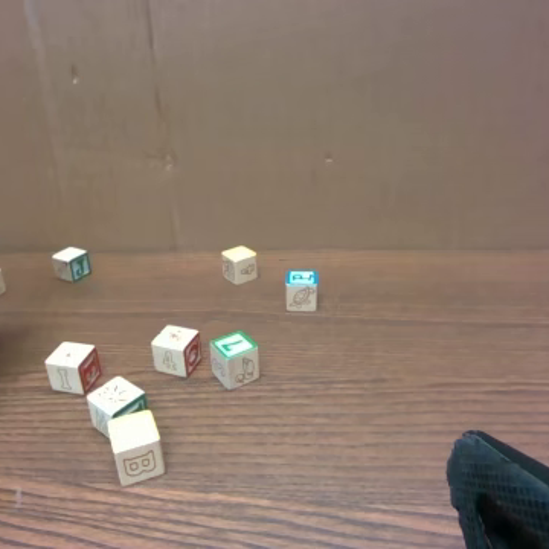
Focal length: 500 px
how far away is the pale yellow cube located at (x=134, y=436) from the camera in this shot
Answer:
Around 31.1 cm.
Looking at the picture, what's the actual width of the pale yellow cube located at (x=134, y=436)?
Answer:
Around 2.8 cm.
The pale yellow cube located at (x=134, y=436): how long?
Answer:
Around 4.1 cm.
